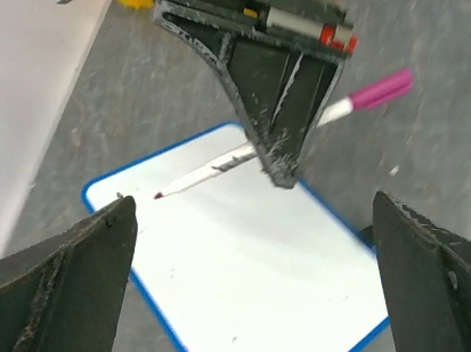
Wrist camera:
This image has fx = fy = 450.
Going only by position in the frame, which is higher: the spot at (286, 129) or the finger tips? In the frame, the spot at (286, 129) appears higher than the finger tips.
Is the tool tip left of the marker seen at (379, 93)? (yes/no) Yes
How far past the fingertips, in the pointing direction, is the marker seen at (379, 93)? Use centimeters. 10.2cm.
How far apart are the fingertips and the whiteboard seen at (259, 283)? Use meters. My estimate: 0.287m.
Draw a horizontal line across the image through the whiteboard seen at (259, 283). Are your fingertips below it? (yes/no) No.
